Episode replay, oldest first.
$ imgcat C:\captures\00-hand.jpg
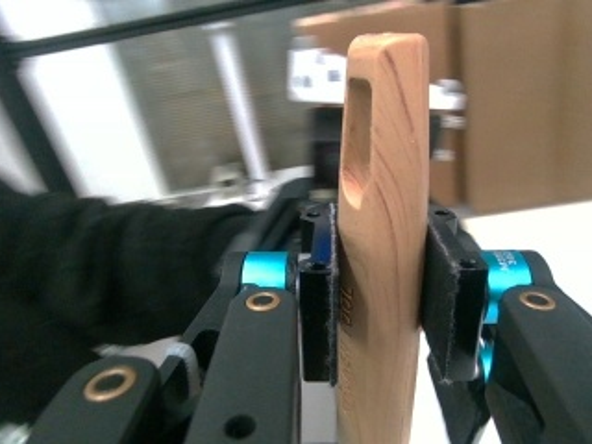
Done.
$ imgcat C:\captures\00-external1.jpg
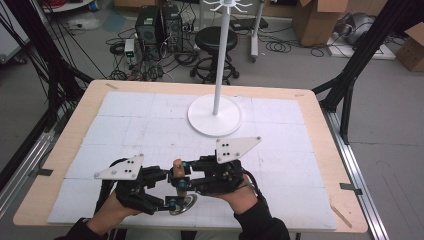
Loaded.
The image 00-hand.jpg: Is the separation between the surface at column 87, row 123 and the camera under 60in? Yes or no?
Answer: no
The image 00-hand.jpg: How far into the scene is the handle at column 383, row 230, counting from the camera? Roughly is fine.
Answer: Estimated at 3in.
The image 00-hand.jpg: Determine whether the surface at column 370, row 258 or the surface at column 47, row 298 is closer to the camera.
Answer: the surface at column 370, row 258
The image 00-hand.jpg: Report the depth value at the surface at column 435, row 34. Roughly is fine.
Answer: Around 62in.
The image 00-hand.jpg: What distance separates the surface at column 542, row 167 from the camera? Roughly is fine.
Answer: Roughly 66in from the viewpoint.
